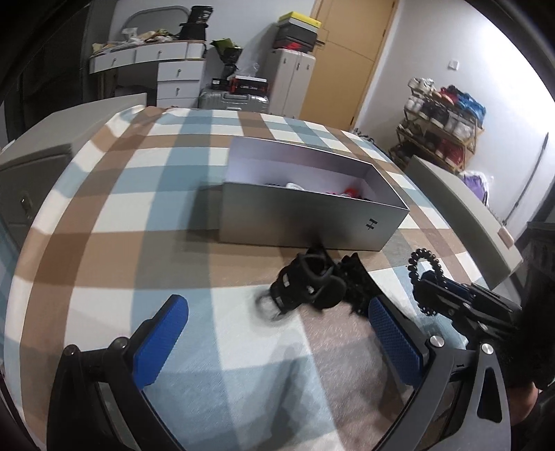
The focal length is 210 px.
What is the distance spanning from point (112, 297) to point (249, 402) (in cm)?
12.5

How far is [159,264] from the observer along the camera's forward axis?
15.6 cm

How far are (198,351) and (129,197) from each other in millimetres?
185

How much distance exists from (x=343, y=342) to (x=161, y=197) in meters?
0.23

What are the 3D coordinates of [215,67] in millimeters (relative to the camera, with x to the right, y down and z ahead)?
(-553, -1497, 1376)

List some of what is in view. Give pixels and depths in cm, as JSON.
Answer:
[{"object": "grey box", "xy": [305, 226], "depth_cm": 18.4}]

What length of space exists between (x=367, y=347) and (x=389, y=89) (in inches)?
99.73

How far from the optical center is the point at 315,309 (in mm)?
164

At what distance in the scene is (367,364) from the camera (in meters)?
0.14

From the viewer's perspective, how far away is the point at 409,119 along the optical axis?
136.0 cm

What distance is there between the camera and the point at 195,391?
0.10m

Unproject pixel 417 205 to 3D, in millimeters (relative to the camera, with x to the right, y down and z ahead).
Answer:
(279, -63, 360)

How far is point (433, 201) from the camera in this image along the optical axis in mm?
438

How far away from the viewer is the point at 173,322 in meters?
0.09

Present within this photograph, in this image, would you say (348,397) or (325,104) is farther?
(325,104)

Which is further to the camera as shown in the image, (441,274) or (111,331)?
(441,274)

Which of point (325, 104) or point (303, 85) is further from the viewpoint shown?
point (325, 104)

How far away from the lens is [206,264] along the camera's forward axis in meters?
0.17
